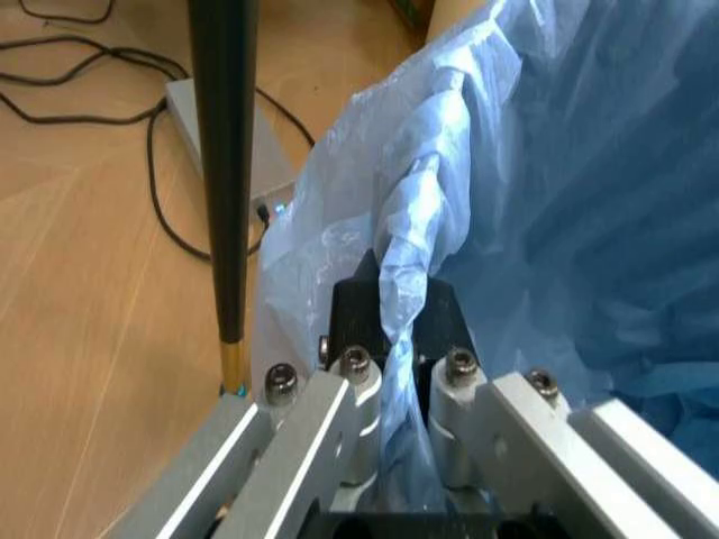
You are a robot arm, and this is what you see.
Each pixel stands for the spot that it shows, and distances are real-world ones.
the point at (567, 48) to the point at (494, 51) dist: 1.6 inches
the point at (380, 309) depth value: 3.8 inches
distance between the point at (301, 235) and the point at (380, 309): 2.5 inches
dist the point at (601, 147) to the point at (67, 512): 20.5 inches
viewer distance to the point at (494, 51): 4.8 inches
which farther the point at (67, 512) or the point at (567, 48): the point at (67, 512)
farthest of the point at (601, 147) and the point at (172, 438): the point at (172, 438)
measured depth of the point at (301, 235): 5.9 inches
